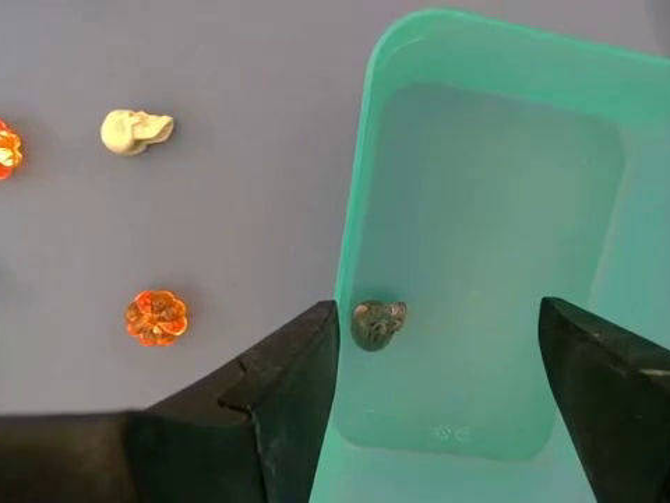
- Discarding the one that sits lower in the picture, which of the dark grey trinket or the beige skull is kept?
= the beige skull
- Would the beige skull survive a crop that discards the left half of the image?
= no
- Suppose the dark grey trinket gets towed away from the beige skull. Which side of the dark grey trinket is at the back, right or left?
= left
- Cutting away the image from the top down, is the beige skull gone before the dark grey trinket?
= yes
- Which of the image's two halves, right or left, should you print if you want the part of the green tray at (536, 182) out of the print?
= left
